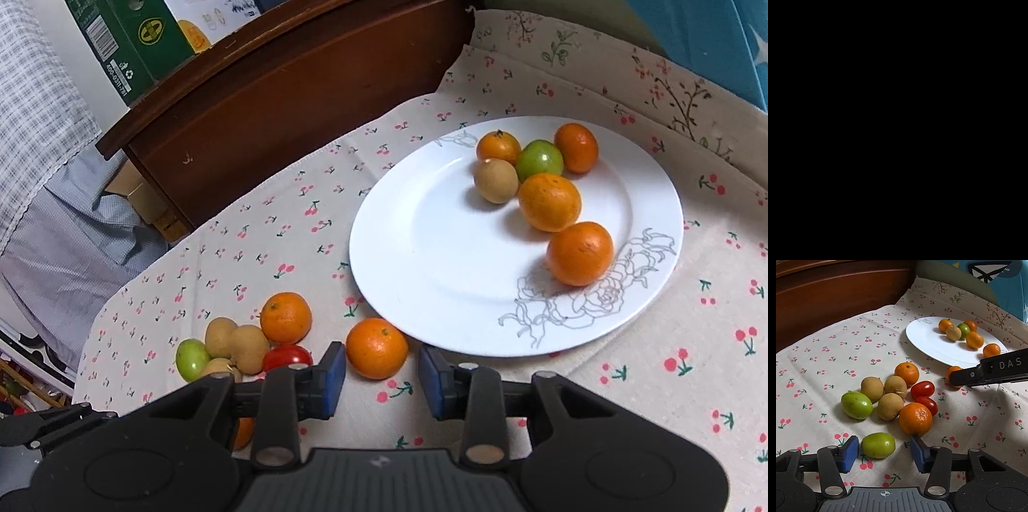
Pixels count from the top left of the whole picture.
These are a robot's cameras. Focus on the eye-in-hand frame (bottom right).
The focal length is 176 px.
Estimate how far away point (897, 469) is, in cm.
15.1
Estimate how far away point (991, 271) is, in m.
0.25
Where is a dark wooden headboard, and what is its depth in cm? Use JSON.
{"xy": [827, 294], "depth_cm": 31.8}
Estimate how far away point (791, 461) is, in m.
0.08
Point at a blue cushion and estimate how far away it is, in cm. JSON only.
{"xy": [991, 270], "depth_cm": 25.1}
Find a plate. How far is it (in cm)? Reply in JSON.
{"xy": [922, 341], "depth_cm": 28.8}
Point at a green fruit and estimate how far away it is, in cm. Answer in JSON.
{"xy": [877, 445], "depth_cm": 15.0}
